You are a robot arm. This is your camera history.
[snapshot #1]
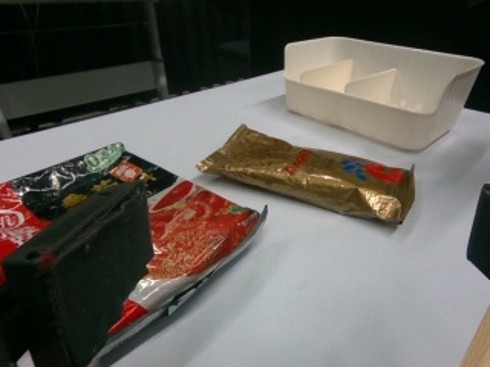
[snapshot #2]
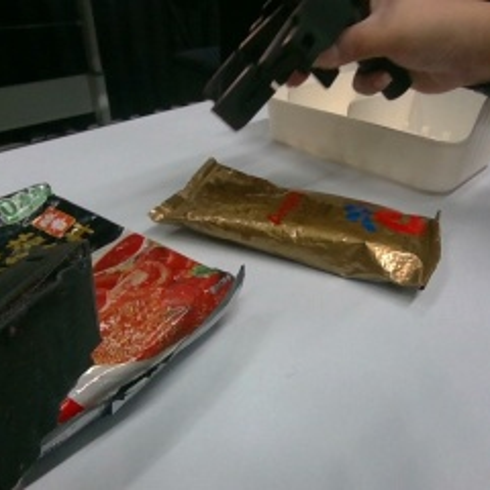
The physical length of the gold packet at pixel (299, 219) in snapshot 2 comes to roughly 19.1 centimeters.
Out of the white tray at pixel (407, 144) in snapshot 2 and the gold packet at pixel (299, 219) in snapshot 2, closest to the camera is the gold packet.
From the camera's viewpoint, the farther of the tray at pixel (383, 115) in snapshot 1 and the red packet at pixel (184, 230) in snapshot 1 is the tray.
